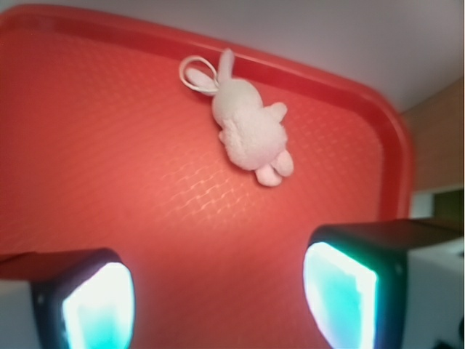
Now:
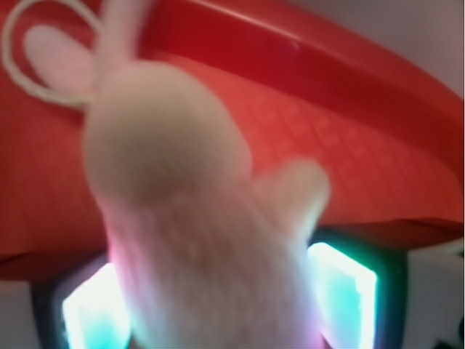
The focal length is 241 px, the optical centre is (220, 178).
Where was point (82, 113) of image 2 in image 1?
[213, 95]
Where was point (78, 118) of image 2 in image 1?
[210, 97]
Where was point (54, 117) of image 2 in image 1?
[201, 97]
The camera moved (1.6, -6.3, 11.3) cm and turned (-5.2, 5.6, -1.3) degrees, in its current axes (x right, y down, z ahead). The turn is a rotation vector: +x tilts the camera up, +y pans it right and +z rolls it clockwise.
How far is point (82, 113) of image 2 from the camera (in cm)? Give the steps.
Same point in image 1: (213, 95)
Lens distortion: too large to triangulate
Estimated depth ~ 6.5 cm
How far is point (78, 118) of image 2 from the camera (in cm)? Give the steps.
Same point in image 1: (210, 97)
Lens distortion: too large to triangulate
Estimated depth ~ 6.5 cm
